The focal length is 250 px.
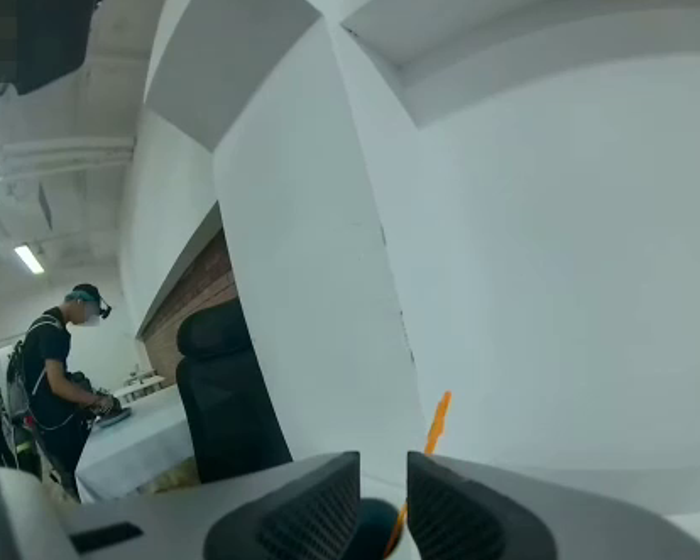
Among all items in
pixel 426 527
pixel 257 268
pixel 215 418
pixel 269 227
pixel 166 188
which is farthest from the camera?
pixel 166 188

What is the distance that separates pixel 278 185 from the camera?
0.403 metres

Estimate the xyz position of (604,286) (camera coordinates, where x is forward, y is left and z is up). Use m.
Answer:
(0.254, -0.347, 0.008)

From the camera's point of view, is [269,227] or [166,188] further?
[166,188]

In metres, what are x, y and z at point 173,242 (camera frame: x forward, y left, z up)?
(1.047, 0.773, 0.186)

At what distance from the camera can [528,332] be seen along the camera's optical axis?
32.9 cm

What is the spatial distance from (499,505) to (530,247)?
37.3cm

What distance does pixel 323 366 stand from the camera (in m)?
0.379

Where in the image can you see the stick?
(438, 420)

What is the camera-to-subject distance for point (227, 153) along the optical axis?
0.517 meters

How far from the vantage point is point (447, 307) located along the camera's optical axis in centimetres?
35.5

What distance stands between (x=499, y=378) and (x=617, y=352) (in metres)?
0.193

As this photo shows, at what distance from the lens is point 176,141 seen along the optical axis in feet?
3.091

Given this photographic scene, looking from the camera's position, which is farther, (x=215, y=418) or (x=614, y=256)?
(x=215, y=418)

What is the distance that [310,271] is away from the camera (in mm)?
371

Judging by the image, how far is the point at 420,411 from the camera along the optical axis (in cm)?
26.5

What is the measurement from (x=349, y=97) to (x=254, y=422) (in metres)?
0.778

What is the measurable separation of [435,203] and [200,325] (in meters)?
0.772
